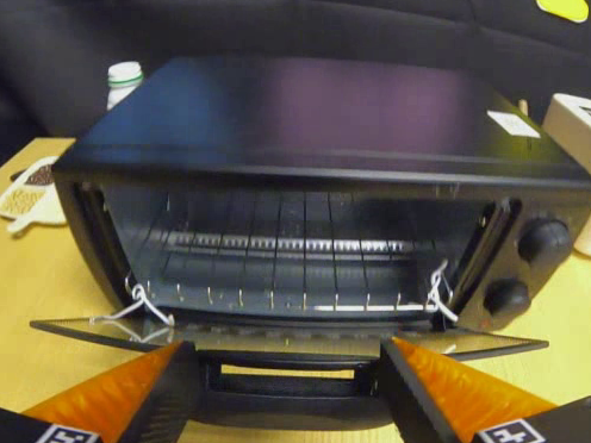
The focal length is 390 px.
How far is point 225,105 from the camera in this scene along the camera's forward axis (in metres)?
0.259

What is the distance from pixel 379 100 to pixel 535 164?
127mm

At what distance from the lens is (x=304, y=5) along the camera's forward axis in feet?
1.874

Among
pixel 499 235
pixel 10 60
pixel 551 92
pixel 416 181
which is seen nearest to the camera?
pixel 416 181

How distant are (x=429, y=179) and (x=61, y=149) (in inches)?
25.98

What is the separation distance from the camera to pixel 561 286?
357 mm

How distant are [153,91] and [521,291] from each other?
33.5 centimetres

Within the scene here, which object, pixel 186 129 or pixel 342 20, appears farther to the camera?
pixel 342 20

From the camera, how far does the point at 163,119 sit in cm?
24.0

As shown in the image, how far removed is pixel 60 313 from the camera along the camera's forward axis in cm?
32.2

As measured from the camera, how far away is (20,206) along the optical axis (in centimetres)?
44.5

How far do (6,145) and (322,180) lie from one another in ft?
2.832

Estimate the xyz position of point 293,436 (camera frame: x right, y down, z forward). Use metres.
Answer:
(-0.001, 0.180, 0.244)

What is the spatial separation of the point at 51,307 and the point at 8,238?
165mm

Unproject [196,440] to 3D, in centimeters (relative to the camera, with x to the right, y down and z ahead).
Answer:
(-7.2, 18.7, 23.8)

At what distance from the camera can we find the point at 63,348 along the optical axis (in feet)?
0.956

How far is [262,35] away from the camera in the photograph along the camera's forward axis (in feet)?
1.988

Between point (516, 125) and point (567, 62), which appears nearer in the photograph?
point (516, 125)

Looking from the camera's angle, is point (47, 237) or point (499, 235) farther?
point (47, 237)

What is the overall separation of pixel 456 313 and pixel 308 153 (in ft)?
0.632

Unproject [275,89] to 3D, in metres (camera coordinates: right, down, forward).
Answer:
(-0.015, -0.116, 0.284)

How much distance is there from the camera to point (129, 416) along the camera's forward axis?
0.300ft

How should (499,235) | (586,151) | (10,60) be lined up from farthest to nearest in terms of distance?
(10,60)
(586,151)
(499,235)
